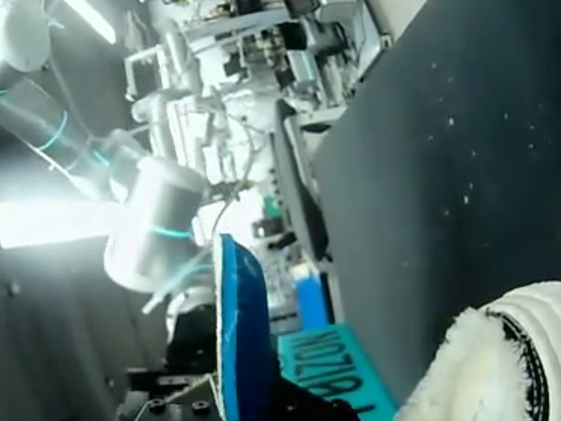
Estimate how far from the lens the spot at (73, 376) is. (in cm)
242 cm

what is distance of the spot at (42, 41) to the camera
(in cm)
35 cm

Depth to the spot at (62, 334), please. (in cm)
247 cm

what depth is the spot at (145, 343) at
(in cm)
391 cm

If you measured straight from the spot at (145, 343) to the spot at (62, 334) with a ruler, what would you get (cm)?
161 cm

